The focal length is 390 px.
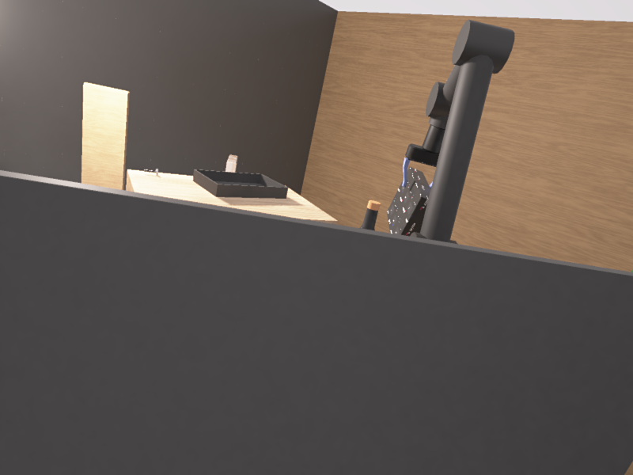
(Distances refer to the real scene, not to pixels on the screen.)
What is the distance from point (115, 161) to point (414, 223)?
63.21 inches

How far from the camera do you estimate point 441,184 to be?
3.211ft

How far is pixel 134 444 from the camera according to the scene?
22.53 inches

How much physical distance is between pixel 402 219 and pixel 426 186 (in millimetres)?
139

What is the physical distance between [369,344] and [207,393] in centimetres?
24.4

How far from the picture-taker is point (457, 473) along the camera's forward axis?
70.1 cm

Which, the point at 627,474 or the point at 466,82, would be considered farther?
the point at 627,474

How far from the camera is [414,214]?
3.920 ft

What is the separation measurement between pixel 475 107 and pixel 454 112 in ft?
0.162

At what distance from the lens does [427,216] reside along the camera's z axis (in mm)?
1001

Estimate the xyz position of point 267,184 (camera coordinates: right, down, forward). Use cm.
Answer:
(-13.3, -14.3, 106.4)

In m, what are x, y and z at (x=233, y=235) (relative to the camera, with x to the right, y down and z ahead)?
(-0.104, -0.002, 0.485)

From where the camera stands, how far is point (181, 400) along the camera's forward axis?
0.558 meters

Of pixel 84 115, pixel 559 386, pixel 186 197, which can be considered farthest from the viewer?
pixel 84 115

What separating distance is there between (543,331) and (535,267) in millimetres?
120

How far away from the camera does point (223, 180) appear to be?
3.348 ft

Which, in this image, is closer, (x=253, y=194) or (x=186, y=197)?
(x=186, y=197)

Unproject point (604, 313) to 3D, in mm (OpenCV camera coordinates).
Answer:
(459, 120, 622)

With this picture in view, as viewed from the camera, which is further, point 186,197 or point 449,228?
point 449,228

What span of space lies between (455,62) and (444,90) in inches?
5.56

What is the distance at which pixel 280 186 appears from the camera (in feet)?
3.342

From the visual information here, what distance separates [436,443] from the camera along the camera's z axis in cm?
66.7

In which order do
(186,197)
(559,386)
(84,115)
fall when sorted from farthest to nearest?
(84,115), (186,197), (559,386)
